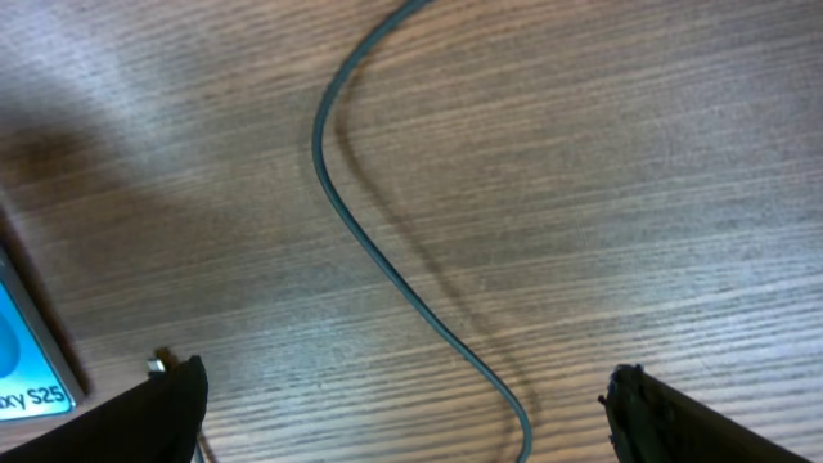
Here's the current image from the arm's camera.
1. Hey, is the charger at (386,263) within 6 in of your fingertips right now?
Yes
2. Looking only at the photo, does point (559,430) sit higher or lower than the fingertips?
Lower
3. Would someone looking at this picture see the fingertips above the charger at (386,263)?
No
